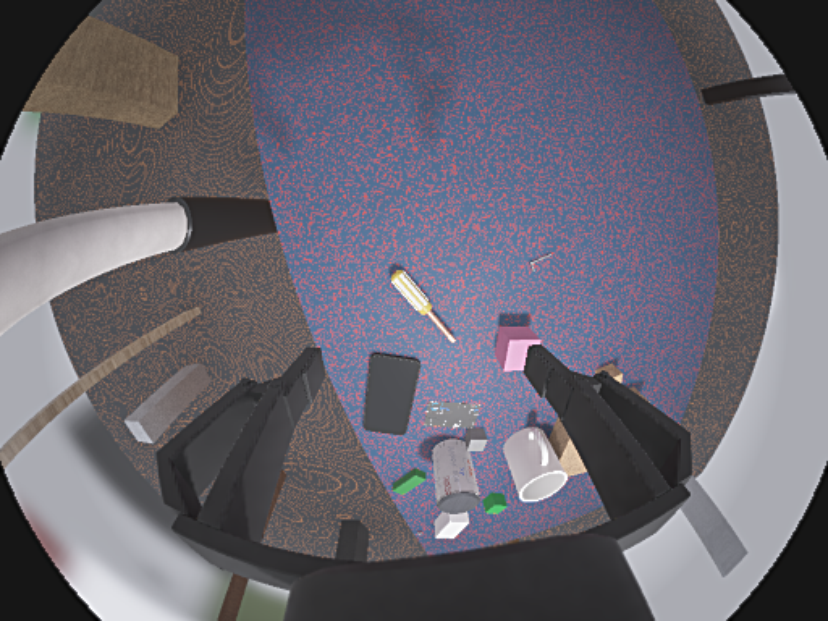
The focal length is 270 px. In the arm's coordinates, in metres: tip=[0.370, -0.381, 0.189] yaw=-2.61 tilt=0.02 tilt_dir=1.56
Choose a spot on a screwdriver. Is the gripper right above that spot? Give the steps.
Screwdriver: pixel (418, 299)
Spot straight below the gripper: (416, 274)
Offset right in the picture: about 0.001 m
Offset up in the picture: about -0.027 m
Picture right, in the arm's axes = (cos(yaw), sin(yaw)) = (cos(-2.61), sin(-2.61)) = (-0.862, -0.507)
Picture up, in the arm's axes = (-sin(yaw), cos(yaw)) = (0.507, -0.862)
Move = offset right * picture right + offset up * picture up = 0.001 * (-0.862, -0.507) + (-0.027) * (0.507, -0.862) = (-0.015, 0.023) m
Goal = tip + move = (0.370, -0.381) + (-0.015, 0.023) = (0.355, -0.358) m
Distance to move = sqrt((-0.015)^2 + 0.023^2) = 0.027 m
Lined up (within 0.02 m)? 0.027 >= 0.02, so no
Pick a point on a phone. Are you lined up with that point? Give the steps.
Phone: pixel (390, 393)
Spot straight below the gripper: (416, 274)
Offset right in the picture: about -0.037 m
Offset up in the picture: about -0.175 m
Picture right, in the arm's axes = (cos(yaw), sin(yaw)) = (cos(-2.61), sin(-2.61)) = (-0.862, -0.507)
Picture up, in the arm's axes = (-sin(yaw), cos(yaw)) = (0.507, -0.862)
Move = offset right * picture right + offset up * picture up = -0.037 * (-0.862, -0.507) + (-0.175) * (0.507, -0.862) = (-0.057, 0.170) m
Goal = tip + move = (0.370, -0.381) + (-0.057, 0.170) = (0.313, -0.211) m
Distance to move = sqrt((-0.057)^2 + 0.170^2) = 0.179 m
Lined up (within 0.02 m)? 0.179 >= 0.02, so no
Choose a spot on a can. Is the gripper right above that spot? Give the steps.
Can: pixel (455, 477)
Spot straight below the gripper: (416, 274)
Offset right in the picture: about 0.059 m
Offset up in the picture: about -0.281 m
Picture right, in the arm's axes = (cos(yaw), sin(yaw)) = (cos(-2.61), sin(-2.61)) = (-0.862, -0.507)
Picture up, in the arm's axes = (-sin(yaw), cos(yaw)) = (0.507, -0.862)
Move = offset right * picture right + offset up * picture up = 0.059 * (-0.862, -0.507) + (-0.281) * (0.507, -0.862) = (-0.193, 0.212) m
Goal = tip + move = (0.370, -0.381) + (-0.193, 0.212) = (0.177, -0.169) m
Distance to move = sqrt((-0.193)^2 + 0.212^2) = 0.287 m
Lined up (within 0.02 m)? 0.287 >= 0.02, so no
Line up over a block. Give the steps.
Block: pixel (515, 346)
Spot straight below the gripper: (416, 274)
Offset right in the picture: about 0.125 m
Offset up in the picture: about -0.081 m
Picture right, in the arm's axes = (cos(yaw), sin(yaw)) = (cos(-2.61), sin(-2.61)) = (-0.862, -0.507)
Picture up, in the arm's axes = (-sin(yaw), cos(yaw)) = (0.507, -0.862)
Move = offset right * picture right + offset up * picture up = 0.125 * (-0.862, -0.507) + (-0.081) * (0.507, -0.862) = (-0.149, 0.006) m
Goal = tip + move = (0.370, -0.381) + (-0.149, 0.006) = (0.221, -0.375) m
Distance to move = sqrt((-0.149)^2 + 0.006^2) = 0.149 m
Lined up to begin with (within 0.02 m)? 0.149 >= 0.02, so no
